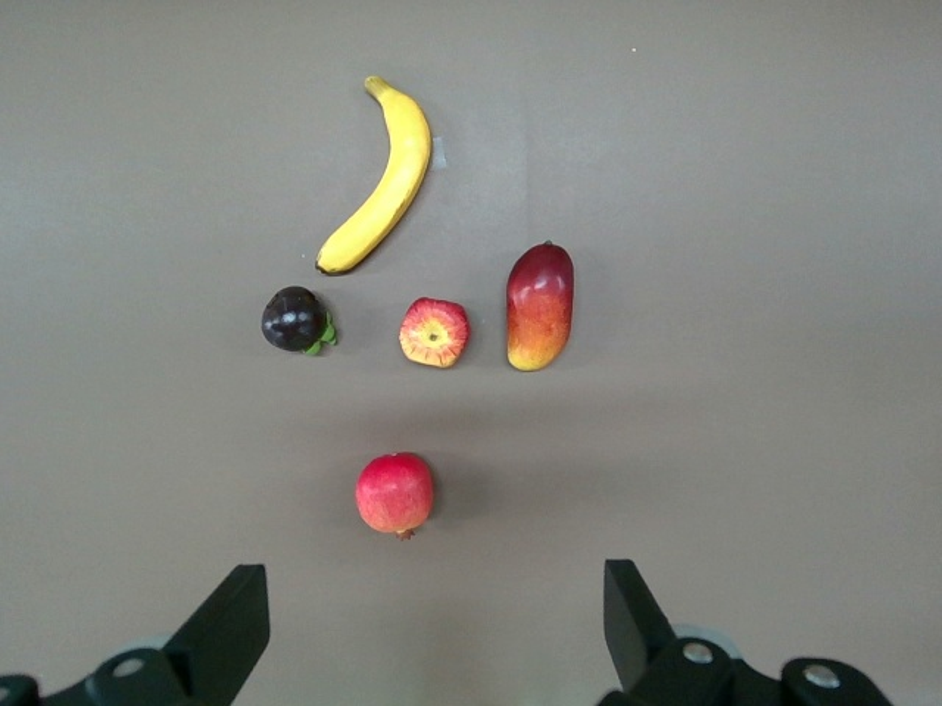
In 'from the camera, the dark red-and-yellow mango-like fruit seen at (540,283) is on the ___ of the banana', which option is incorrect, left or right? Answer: Left.
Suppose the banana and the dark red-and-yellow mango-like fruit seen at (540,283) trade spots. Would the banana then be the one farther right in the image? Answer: Yes.
